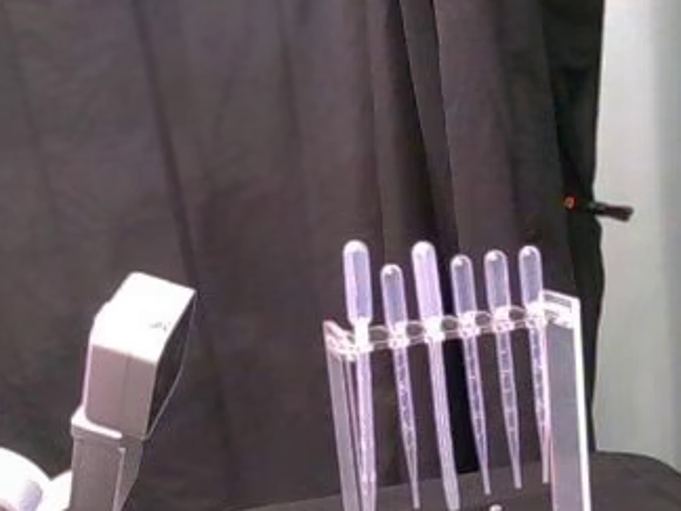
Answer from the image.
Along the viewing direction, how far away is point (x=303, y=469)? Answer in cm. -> 122.6cm
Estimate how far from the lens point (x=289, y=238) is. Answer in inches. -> 46.8in
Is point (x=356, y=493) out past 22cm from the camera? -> yes
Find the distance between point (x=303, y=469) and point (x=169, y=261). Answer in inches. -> 14.4in
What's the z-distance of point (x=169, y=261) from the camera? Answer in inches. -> 47.5in
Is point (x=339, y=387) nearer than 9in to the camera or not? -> no
